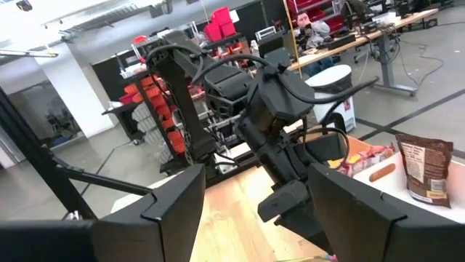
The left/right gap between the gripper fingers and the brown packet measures 287 mm to the right.
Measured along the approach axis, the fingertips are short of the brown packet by 228 mm.
